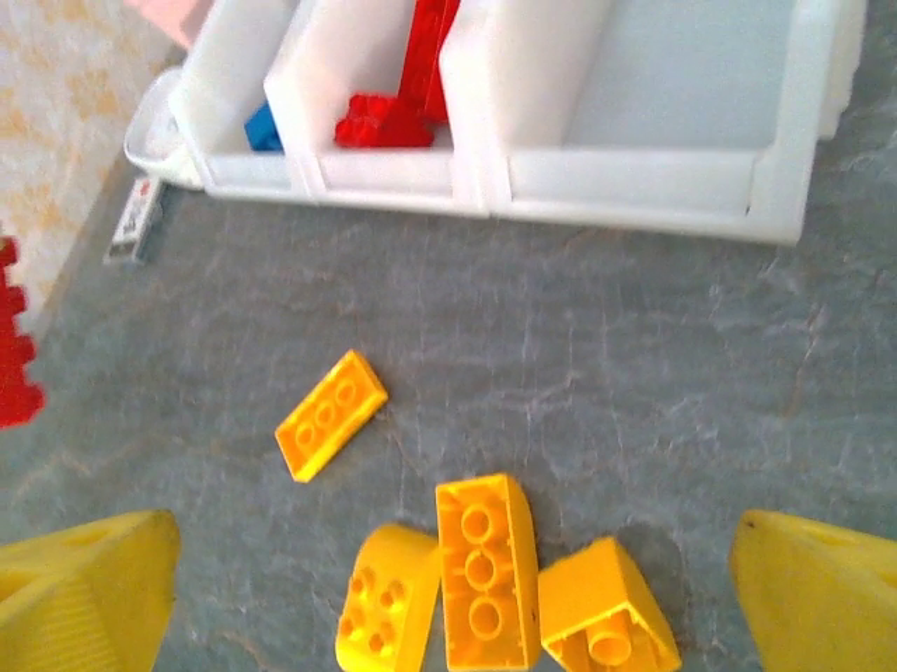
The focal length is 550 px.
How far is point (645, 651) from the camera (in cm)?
17.3
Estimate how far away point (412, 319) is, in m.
0.284
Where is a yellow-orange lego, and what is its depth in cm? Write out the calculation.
Location: (487, 542)
Opposite edges: (442, 576), (537, 570)
Apparent size = √((537 − 442)² + (576 − 570)²) = 95 px
Real size ≈ 3.6 cm
Distance from the camera = focal length × real size / apparent size = 550 × 3.6 / 95 = 20.8 cm
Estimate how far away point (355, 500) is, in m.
0.265
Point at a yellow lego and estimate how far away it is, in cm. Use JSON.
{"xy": [351, 392], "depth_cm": 27.3}
